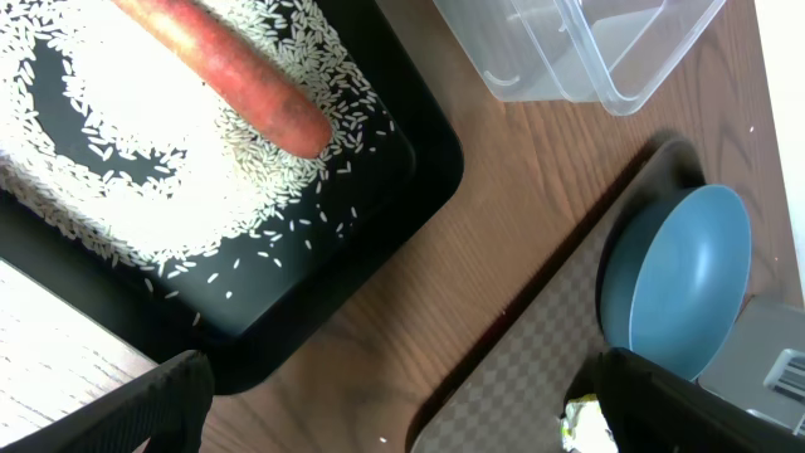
<question>How far is the orange carrot from the fingertips along the camera's axes (x right, y down, z forward)? Express x, y, z in mm as the signed offset from the fingertips to it.</question>
<answer>(-81, -105, 87)</answer>
